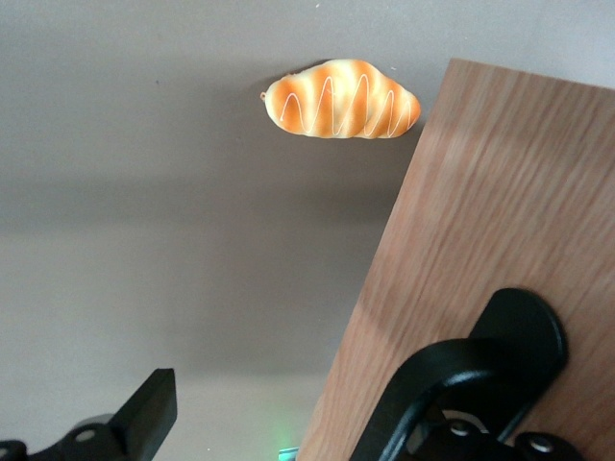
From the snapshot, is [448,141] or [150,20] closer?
[448,141]

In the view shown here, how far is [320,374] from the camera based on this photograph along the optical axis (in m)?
0.508

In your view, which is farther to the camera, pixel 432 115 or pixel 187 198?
pixel 187 198

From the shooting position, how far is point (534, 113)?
4.59 inches

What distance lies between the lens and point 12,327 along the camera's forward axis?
0.368 m

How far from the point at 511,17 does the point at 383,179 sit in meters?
0.176

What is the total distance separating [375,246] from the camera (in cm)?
41.7

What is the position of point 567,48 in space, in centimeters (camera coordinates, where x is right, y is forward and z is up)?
(24.2, 35.0, 17.7)

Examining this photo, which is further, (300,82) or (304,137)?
(304,137)

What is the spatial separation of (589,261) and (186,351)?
1.376ft

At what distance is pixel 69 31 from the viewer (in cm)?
25.9

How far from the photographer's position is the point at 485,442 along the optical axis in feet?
0.328

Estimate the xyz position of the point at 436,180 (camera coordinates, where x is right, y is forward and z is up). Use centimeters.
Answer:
(5.2, 15.3, 2.3)

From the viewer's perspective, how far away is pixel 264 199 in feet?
1.173

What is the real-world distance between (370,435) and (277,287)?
291mm

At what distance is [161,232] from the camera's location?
0.352 m

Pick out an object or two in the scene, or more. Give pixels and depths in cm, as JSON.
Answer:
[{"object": "black bar handle", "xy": [461, 384], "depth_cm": 11.2}]

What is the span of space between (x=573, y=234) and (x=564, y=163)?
0.021 meters
